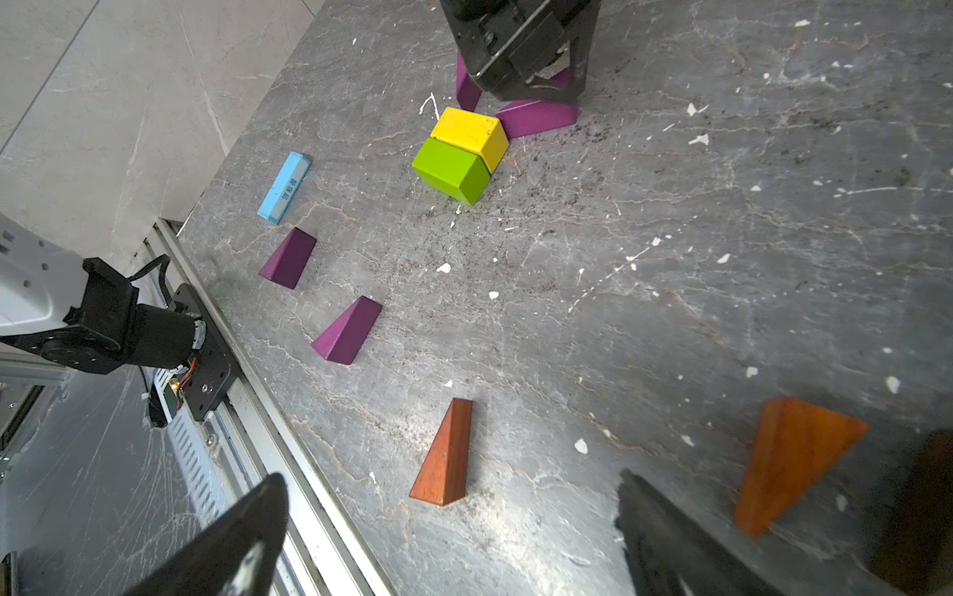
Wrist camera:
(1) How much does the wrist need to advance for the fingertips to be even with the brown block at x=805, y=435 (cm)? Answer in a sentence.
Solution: Along the gripper's pointing direction, the brown block at x=805, y=435 lies ahead of the fingertips by 4.0 centimetres.
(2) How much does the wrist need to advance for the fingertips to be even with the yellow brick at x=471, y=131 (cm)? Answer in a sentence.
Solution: Along the gripper's pointing direction, the yellow brick at x=471, y=131 lies ahead of the fingertips by 24.0 centimetres.
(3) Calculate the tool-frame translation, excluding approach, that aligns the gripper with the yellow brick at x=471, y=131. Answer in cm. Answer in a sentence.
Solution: The in-plane displacement from the gripper axis to the yellow brick at x=471, y=131 amounts to 0.7 centimetres right and 8.0 centimetres up.
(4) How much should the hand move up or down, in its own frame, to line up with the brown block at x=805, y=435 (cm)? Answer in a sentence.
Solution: The up/down move of the end effector in its own frame that lines it up with the brown block at x=805, y=435 is 2.3 centimetres down.
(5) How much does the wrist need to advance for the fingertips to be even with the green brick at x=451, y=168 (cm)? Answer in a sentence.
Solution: Along the gripper's pointing direction, the green brick at x=451, y=168 lies ahead of the fingertips by 22.6 centimetres.
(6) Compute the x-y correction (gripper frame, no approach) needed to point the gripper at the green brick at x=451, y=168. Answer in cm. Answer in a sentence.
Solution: The alignment correction needed for the green brick at x=451, y=168 in the gripper's frame is 0.9 centimetres left and 5.5 centimetres up.
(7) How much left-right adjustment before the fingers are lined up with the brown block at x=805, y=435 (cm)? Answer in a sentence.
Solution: The side offset from the fingertips to the brown block at x=805, y=435 works out to 14.5 centimetres right.
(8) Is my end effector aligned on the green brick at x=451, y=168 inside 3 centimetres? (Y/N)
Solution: N
